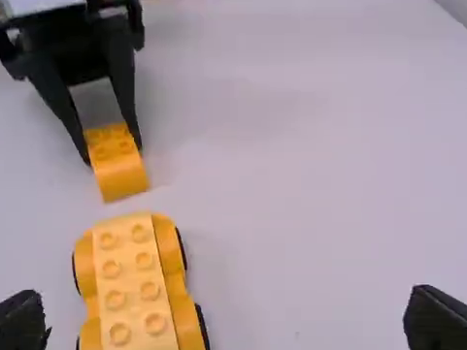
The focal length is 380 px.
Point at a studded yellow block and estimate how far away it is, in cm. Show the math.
Pixel: (118, 168)
Edge pixels: (92, 168), (138, 152)
Size in pixels = √((138 − 92)² + (168 − 152)²) = 49 px
Real size ≈ 3.1 cm
Depth = focal length × real size ÷ size in pixels = 380 × 3.1 ÷ 49 = 24.0 cm
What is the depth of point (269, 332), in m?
0.21
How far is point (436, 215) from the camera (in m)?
0.26
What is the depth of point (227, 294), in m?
0.22
